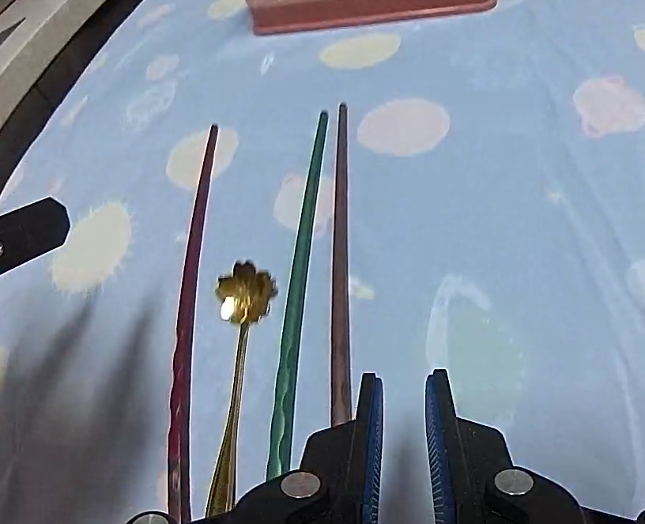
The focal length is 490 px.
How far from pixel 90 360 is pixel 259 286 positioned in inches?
4.05

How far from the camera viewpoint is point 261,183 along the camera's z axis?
0.834 feet

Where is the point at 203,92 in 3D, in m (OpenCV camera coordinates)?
(-0.086, -0.117, 0.322)

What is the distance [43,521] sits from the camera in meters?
0.19

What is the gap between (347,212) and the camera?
226 millimetres

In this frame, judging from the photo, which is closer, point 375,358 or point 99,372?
point 375,358

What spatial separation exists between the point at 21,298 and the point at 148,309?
0.12 m

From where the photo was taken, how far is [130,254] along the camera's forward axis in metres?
0.26

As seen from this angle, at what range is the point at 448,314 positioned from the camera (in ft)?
0.60

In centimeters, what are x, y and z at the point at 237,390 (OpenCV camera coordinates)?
(-3.6, 5.2, 19.5)

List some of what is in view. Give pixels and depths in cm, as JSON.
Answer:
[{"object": "spoon", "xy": [241, 339], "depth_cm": 20.7}]

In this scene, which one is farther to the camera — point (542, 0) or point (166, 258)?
point (542, 0)

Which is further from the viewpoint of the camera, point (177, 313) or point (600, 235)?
point (177, 313)

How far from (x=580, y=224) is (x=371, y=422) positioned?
0.14m

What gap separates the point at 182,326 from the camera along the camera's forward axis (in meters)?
0.22

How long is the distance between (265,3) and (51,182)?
206 mm

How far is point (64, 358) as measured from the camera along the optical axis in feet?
0.77

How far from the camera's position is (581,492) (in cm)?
13.2
